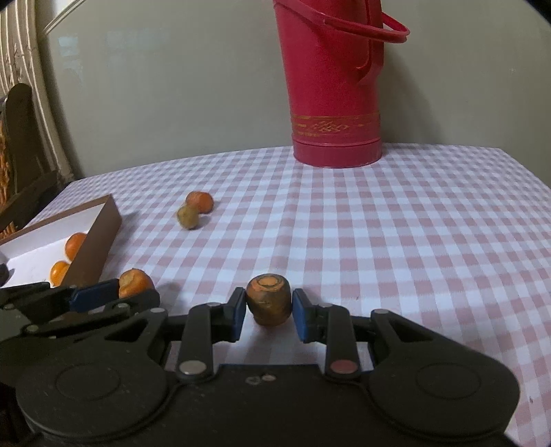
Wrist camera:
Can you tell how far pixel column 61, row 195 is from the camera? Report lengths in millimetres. 540
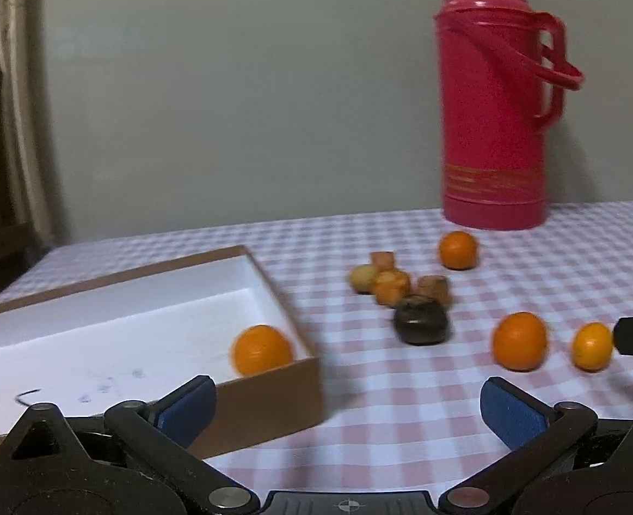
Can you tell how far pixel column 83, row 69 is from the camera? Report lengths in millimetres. 595
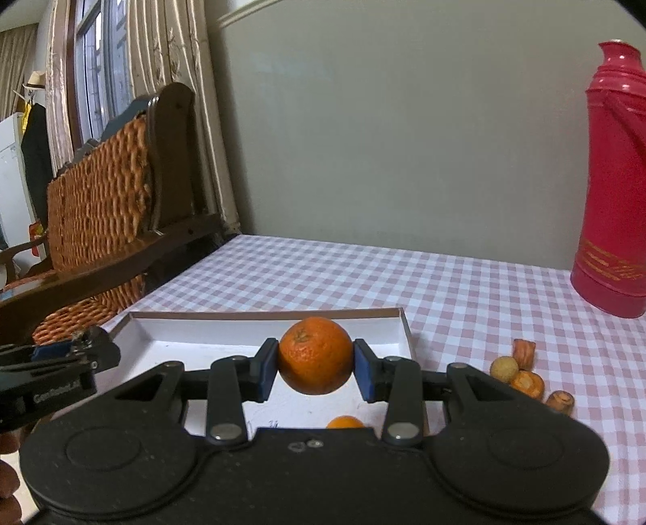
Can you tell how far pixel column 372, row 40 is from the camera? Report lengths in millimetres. 402
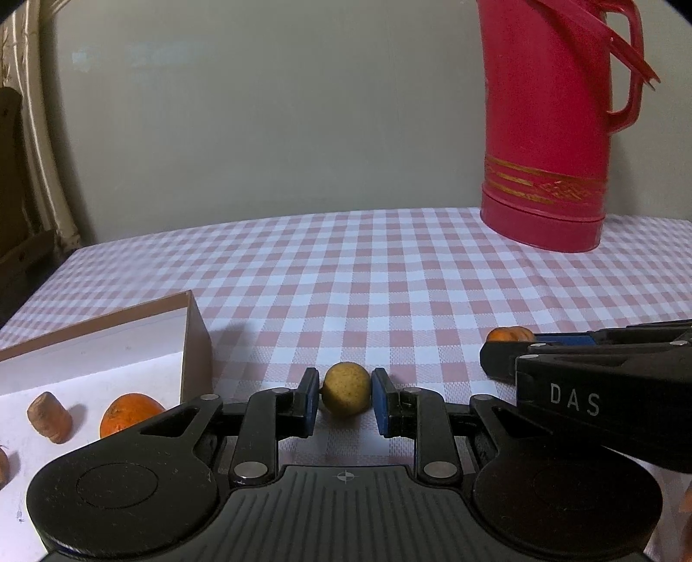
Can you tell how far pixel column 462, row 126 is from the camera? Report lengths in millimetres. 346
